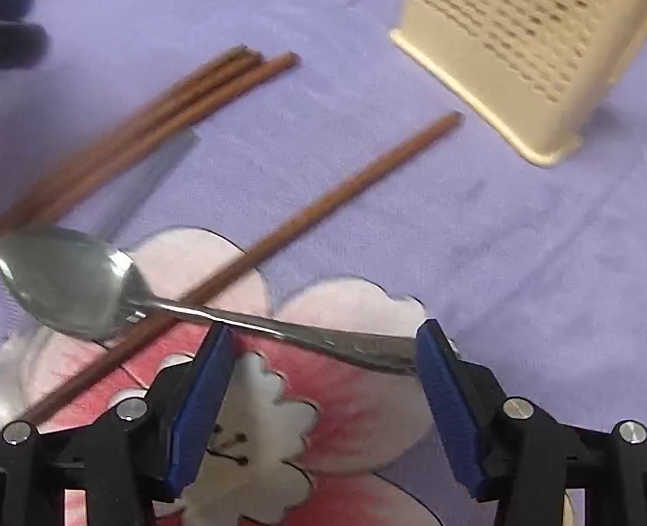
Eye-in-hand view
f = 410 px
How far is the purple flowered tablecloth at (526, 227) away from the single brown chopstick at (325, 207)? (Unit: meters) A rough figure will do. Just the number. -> 0.09
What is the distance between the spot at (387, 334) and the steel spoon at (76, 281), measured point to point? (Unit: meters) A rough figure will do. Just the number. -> 0.11
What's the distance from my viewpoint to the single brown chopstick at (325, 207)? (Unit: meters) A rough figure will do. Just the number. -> 0.16
